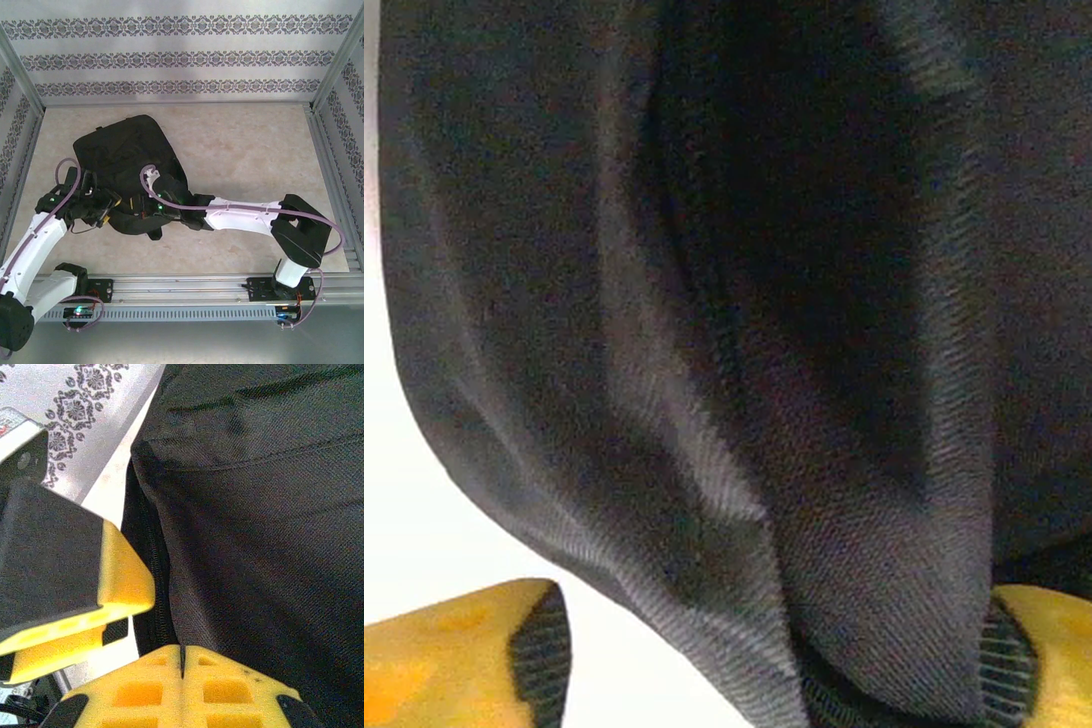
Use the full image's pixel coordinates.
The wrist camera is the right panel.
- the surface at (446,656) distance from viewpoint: 7.4 centimeters
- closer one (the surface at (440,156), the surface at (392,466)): the surface at (440,156)
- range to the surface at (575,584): 23.4 centimeters
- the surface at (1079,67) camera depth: 14.9 centimeters
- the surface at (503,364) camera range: 11.5 centimeters
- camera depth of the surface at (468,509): 20.7 centimeters
